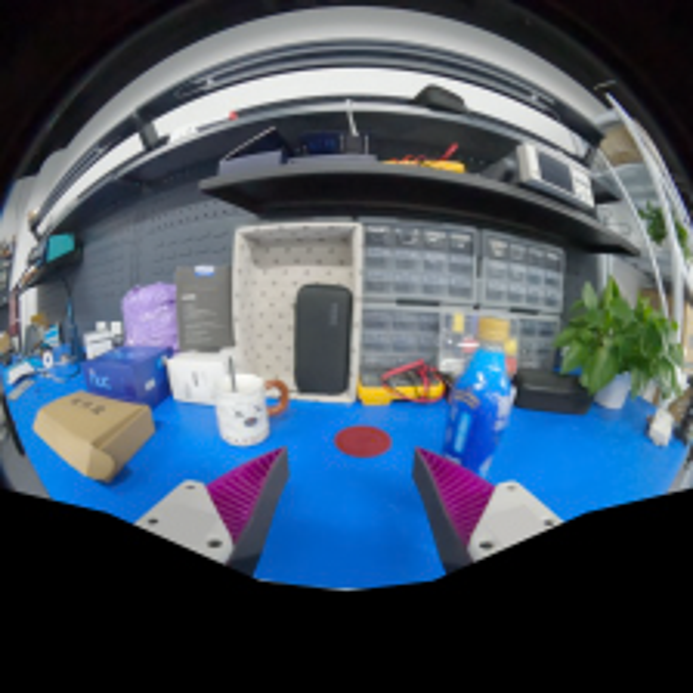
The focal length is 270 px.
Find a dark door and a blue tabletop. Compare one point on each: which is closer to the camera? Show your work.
Dark door: pixel (304, 310), depth ≈ 50.0 cm
Blue tabletop: pixel (348, 527), depth ≈ 23.9 cm
Compare the depths: 23.9 < 50.0
Answer: blue tabletop
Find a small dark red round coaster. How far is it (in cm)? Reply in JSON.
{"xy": [363, 440], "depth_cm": 40.4}
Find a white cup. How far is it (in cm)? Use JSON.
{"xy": [242, 413], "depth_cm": 35.5}
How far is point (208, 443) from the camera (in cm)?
36.9
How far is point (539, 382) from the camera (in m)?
0.46
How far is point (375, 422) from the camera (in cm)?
46.7
